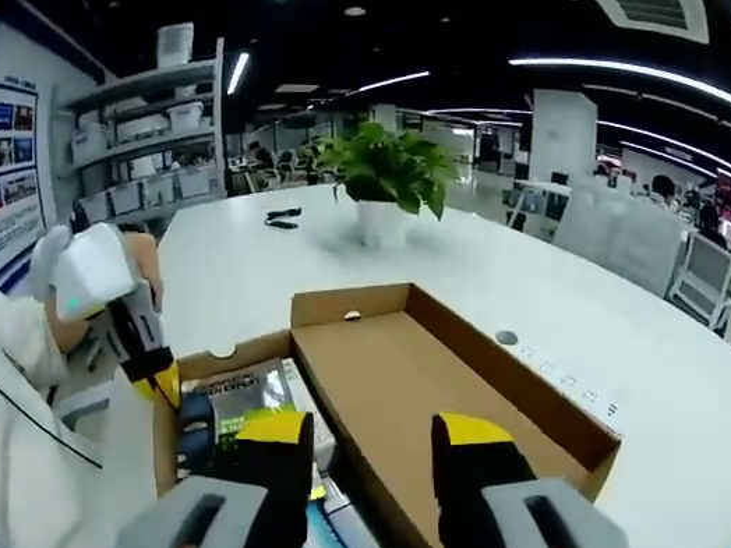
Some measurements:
How far away from the viewer does the spot at (353, 304) sit (mm)?
334 mm.
How far away from the viewer does the spot at (147, 349) sit (mm)?
209 mm.
How far away from the viewer does the spot at (295, 147) sit (mm)?
5595 mm.
How far away from the viewer does the spot at (424, 353) sit (mm)?
294 mm.
How far away from the viewer does the spot at (180, 389) sit (mm)?
243 mm.
How far away from the viewer does the spot at (302, 354) sit (mm)?
270 mm.
How far off is the spot at (509, 299) from whoever took this picture (mm)?
539 mm.
